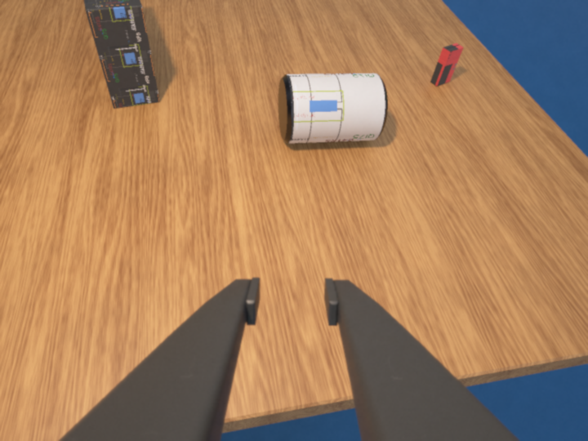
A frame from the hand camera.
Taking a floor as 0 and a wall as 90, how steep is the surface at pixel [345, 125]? ~84°.
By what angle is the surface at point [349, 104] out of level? ~49°.
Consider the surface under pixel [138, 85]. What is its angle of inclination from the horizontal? ~90°.
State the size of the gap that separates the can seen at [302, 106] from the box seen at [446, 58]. ~13.9 centimetres.
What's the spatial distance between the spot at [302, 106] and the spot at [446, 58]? ~25.2 centimetres.
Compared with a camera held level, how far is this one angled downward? ~50°.
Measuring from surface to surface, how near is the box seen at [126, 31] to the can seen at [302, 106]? ~14.5 centimetres.
